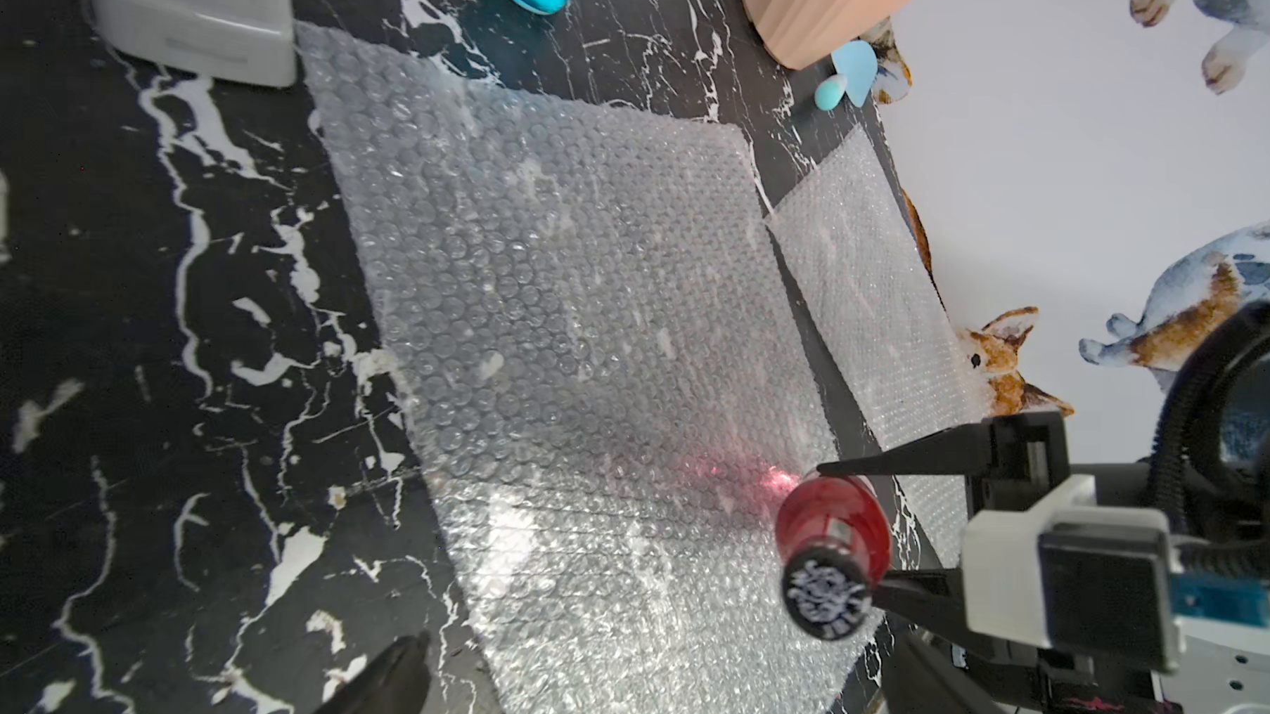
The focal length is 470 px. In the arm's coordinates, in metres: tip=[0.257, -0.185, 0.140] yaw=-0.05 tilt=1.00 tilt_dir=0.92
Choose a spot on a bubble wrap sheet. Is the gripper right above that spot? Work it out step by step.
Bubble wrap sheet: pixel (565, 250)
Spot straight below the gripper: (448, 607)
Offset right in the image ≈ 0.040 m
Offset up in the image ≈ 0.166 m
Image right, in the arm's axes = (cos(yaw), sin(yaw)) = (cos(-0.05), sin(-0.05)) = (0.999, -0.050)
Image up, in the arm's axes = (-sin(yaw), cos(yaw)) = (0.050, 0.999)
Move = offset right · image right + offset up · image up = 0.040 · (0.999, -0.050) + 0.166 · (0.050, 0.999) = (0.048, 0.164) m
Goal = tip + move = (0.257, -0.185) + (0.048, 0.164) = (0.305, -0.021) m
Length of the move = √(0.048² + 0.164²) = 0.171 m
Lined up (within 0.02 m)? 0.171 ≥ 0.02, so no
